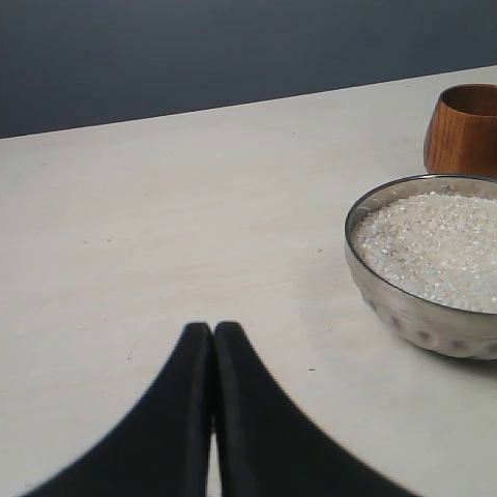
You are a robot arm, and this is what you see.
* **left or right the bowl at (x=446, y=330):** right
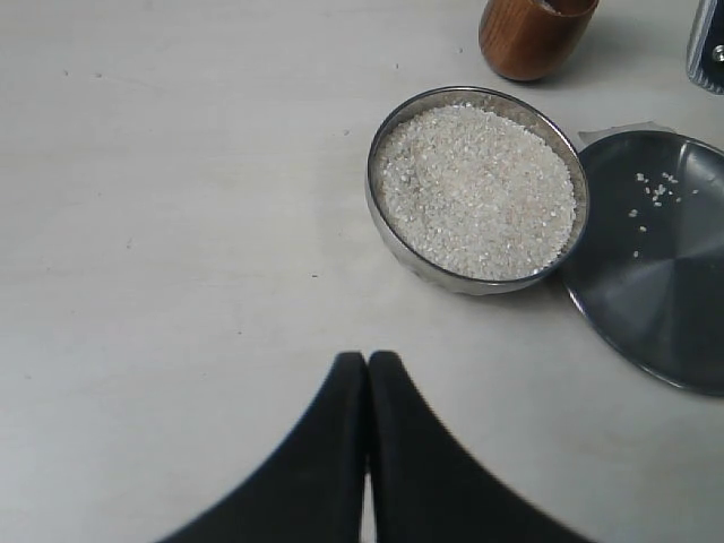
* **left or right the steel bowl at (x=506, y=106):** right
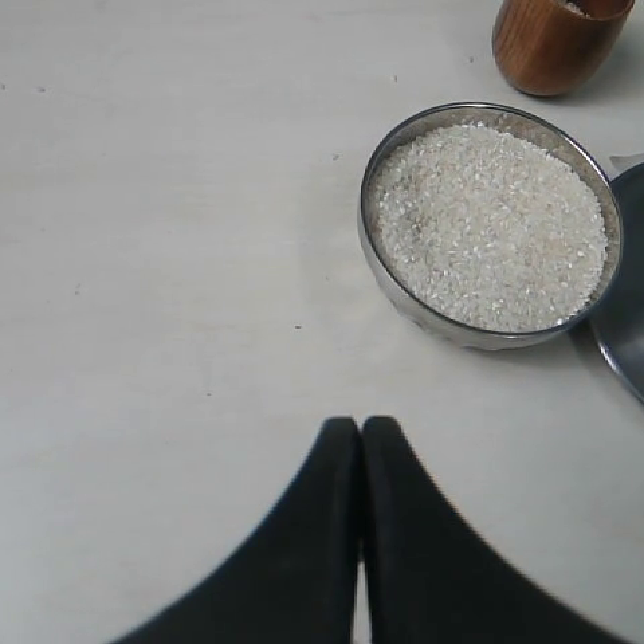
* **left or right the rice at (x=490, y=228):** right
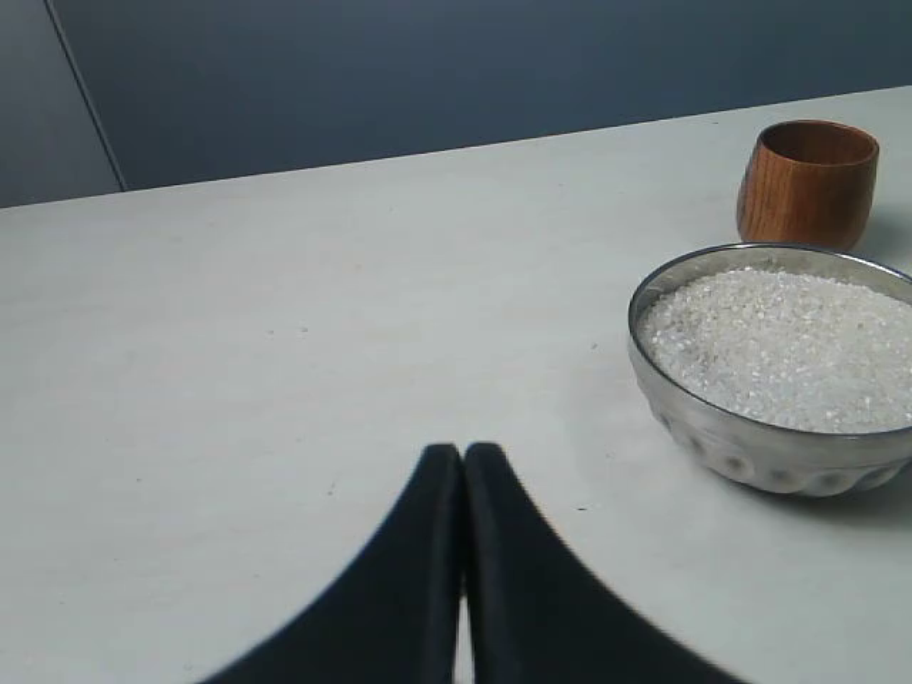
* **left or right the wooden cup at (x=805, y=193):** right
